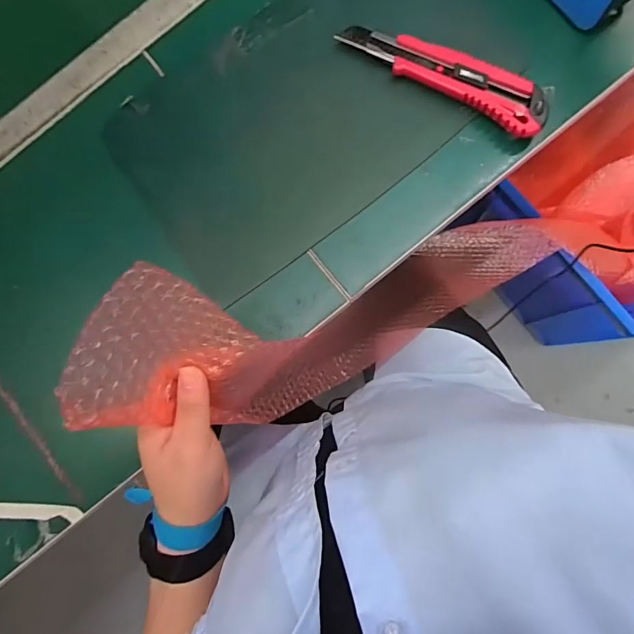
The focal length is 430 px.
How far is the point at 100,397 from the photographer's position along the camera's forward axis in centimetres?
23.7

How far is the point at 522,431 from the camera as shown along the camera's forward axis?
0.766 ft

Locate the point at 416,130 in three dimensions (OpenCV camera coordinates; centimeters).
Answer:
(8.5, -15.9, 36.6)

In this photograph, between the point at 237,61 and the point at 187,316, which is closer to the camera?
the point at 187,316

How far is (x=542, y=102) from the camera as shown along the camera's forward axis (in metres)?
0.33

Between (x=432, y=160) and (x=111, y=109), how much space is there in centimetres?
28.9

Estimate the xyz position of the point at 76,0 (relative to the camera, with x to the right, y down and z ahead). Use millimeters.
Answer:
(-391, -514, 697)

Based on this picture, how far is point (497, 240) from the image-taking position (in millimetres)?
680

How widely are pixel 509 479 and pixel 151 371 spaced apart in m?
0.21

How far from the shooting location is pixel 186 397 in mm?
283

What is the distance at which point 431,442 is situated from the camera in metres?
0.25

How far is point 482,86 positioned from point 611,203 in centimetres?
65.9

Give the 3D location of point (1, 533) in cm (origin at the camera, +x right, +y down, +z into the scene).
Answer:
(-26.6, 18.3, 36.2)

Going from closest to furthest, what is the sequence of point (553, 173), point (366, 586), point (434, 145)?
point (366, 586) → point (434, 145) → point (553, 173)

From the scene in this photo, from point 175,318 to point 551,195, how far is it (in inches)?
31.36

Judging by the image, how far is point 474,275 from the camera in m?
0.66

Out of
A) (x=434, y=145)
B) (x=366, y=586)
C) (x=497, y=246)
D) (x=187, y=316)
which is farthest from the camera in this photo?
(x=497, y=246)

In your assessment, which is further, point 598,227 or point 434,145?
point 598,227

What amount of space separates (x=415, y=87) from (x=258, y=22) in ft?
0.51

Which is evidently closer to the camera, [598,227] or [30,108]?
[30,108]

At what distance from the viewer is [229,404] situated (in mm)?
338

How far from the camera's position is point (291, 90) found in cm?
38.0

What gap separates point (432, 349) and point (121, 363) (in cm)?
40.1
